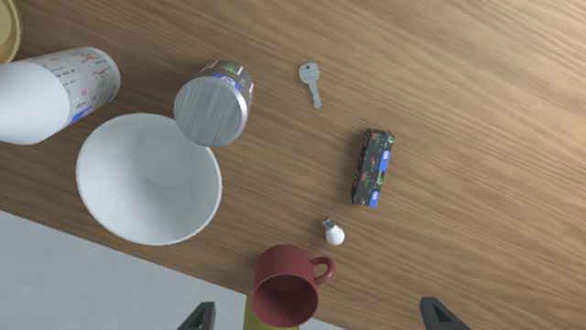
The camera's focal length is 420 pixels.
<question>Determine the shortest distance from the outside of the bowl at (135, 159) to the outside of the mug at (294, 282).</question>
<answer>roughly 10.0 cm</answer>
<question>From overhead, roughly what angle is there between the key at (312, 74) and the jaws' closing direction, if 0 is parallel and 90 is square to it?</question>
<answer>roughly 75°</answer>
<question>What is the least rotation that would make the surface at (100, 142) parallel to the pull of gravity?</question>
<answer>roughly 24°</answer>
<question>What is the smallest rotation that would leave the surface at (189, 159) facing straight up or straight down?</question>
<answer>roughly 0°</answer>
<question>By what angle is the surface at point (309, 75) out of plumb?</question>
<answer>roughly 90°</answer>
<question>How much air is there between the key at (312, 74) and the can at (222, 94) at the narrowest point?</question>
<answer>roughly 5.5 cm</answer>
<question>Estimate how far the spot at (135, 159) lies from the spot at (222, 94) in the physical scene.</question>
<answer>roughly 19.7 cm</answer>
